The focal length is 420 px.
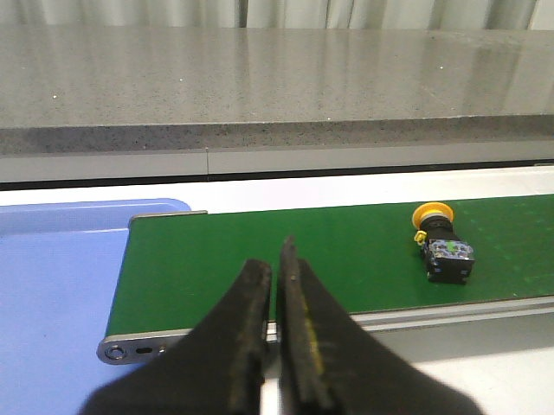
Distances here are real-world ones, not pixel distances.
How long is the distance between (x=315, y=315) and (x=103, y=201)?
49.8 cm

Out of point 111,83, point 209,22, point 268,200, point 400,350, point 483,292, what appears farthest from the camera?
point 209,22

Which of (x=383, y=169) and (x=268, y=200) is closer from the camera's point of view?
(x=268, y=200)

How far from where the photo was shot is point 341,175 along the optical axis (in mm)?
659

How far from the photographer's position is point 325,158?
63.8 cm

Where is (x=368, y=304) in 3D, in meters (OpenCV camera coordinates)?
(0.074, 0.095, 0.349)

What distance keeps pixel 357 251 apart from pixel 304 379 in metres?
0.34

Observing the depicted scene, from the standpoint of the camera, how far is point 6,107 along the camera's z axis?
0.61 meters

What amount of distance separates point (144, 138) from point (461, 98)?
1.663 ft

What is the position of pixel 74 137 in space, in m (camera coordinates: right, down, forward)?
(-0.270, -0.068, 0.569)

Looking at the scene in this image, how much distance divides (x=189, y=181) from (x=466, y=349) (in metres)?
0.42

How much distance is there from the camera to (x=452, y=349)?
400mm

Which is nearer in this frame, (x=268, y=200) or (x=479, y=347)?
(x=479, y=347)

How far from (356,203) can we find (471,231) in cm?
18.7

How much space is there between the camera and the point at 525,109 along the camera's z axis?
66.2 cm

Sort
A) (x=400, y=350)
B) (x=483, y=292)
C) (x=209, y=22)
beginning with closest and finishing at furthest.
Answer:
(x=483, y=292) < (x=400, y=350) < (x=209, y=22)

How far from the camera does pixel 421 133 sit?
2.088 feet

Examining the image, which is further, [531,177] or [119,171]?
[531,177]

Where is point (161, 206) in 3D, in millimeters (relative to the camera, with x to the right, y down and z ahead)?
(-145, 22, 530)

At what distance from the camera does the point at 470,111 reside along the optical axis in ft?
2.14

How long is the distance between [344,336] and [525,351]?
40.7 cm

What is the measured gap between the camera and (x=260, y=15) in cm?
108.2

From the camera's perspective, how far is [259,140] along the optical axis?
60.7cm
